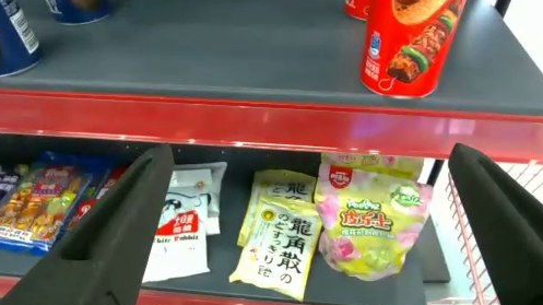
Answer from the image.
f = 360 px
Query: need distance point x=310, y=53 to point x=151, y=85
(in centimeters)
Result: The distance separating point x=310, y=53 and point x=151, y=85 is roughly 15.4 cm.
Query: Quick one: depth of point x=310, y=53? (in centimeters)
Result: Point x=310, y=53 lies at roughly 35.5 cm from the camera.
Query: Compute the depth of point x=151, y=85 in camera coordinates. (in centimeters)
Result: From the look of it, point x=151, y=85 is 31.8 cm from the camera.
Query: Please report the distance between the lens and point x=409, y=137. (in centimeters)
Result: The camera depth at point x=409, y=137 is 29.6 cm.
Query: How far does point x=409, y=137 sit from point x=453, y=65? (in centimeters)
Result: The 3D distance between point x=453, y=65 and point x=409, y=137 comes to 9.1 cm.
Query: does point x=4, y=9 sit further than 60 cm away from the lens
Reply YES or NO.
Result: NO
